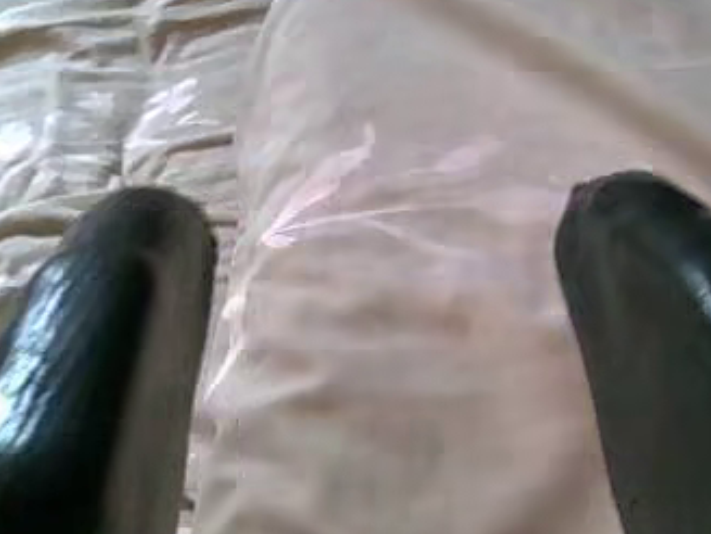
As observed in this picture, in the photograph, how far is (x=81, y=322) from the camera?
0.066 metres

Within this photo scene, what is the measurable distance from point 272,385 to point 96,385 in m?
0.260

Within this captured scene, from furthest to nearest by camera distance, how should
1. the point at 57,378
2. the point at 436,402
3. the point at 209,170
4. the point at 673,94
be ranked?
the point at 209,170, the point at 673,94, the point at 436,402, the point at 57,378

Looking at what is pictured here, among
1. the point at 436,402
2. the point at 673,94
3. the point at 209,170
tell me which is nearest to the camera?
the point at 436,402

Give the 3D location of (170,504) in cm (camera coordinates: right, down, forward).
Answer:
(-1.7, 2.2, 8.1)

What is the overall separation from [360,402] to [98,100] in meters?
0.455

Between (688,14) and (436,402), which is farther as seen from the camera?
(688,14)

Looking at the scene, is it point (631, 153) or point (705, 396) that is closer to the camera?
point (705, 396)

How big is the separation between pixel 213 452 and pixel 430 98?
7.73 inches

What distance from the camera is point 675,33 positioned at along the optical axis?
1.378 feet

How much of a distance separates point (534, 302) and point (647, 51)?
0.172m

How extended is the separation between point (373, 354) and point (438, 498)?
2.43 inches

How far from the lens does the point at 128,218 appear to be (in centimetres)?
8.1

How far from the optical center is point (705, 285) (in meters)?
0.069

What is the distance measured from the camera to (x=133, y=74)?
68.9 centimetres

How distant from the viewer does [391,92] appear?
1.383 ft

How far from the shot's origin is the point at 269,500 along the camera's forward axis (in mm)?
291

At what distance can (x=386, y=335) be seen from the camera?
0.320 metres

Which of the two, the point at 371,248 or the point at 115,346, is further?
the point at 371,248

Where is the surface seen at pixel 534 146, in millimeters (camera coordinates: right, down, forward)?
(76, -51, 371)

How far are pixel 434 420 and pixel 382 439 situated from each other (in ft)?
0.062

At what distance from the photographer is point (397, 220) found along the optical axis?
359 mm

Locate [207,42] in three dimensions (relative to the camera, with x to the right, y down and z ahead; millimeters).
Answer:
(-116, -176, 697)
